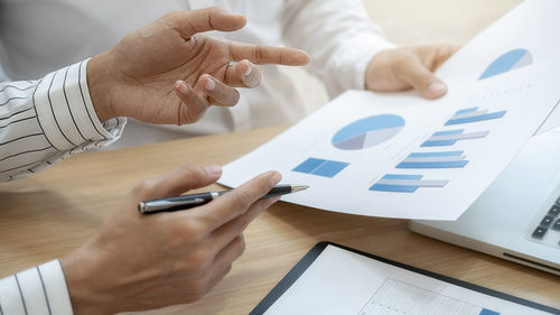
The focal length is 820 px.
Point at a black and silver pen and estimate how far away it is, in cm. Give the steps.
Location: (205, 198)
Edges: (138, 207), (308, 187)
Apparent size = √((308 − 138)² + (207 − 187)²) = 171 px
Real size ≈ 13.3 cm
Distance from the camera = focal length × real size ÷ apparent size = 820 × 13.3 ÷ 171 = 63.8 cm
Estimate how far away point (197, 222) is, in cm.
62.1
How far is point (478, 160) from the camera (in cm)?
72.2
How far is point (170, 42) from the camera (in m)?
0.854
